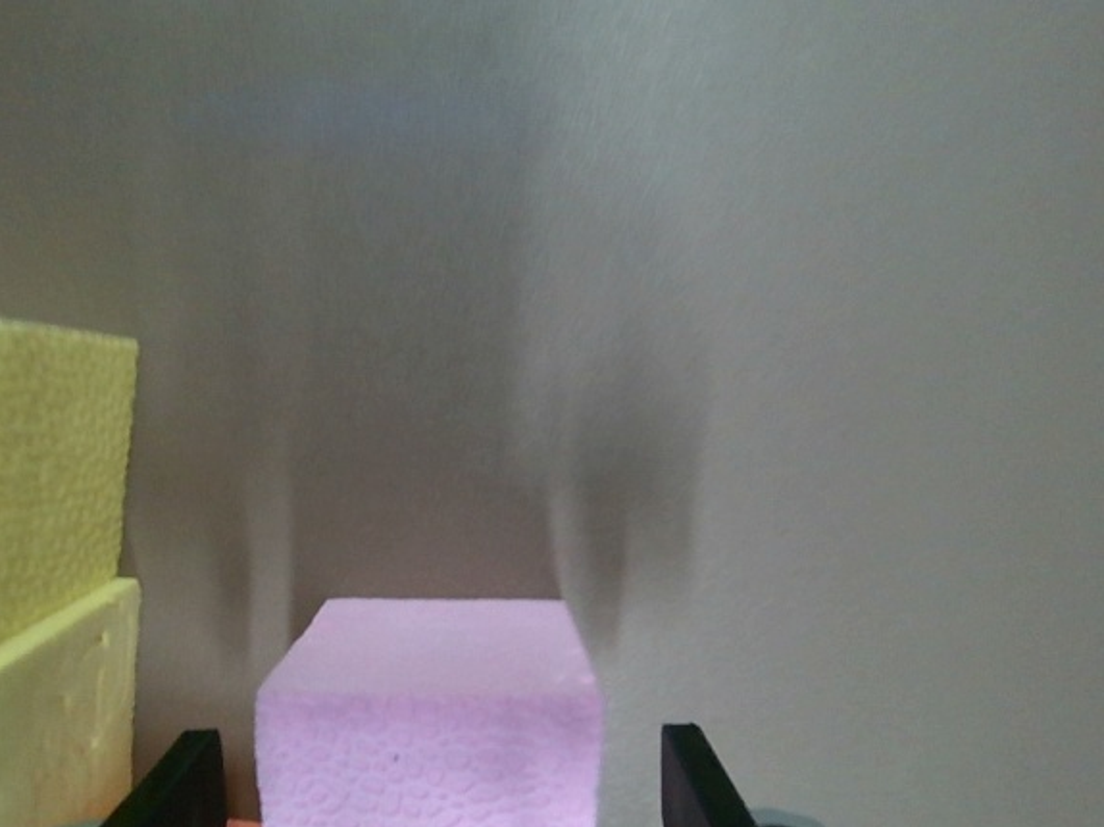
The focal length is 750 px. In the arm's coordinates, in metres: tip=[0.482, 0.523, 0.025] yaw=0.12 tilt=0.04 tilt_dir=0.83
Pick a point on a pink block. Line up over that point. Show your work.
Pink block: pixel (431, 772)
Where the gripper would land: (444, 735)
Gap right in the image ~ -0.002 m
Gap up in the image ~ 0.009 m, after correcting for the viewing angle (in raw pixels, the point is below the landing spot)
Image right, in the arm's axes = (cos(yaw), sin(yaw)) = (cos(0.12), sin(0.12)) = (0.993, 0.120)
Image up, in the arm's axes = (-sin(yaw), cos(yaw)) = (-0.120, 0.993)
Move = gap right * image right + gap up * image up = -0.002 * (0.993, 0.120) + 0.009 * (-0.120, 0.993) = (-0.003, 0.009) m
Goal = tip + move = (0.482, 0.523) + (-0.003, 0.009) = (0.479, 0.532) m
Distance to move = sqrt((-0.003)**2 + 0.009**2) = 0.009 m
Already lined up (within 0.02 m)? 0.009 < 0.02, so yes
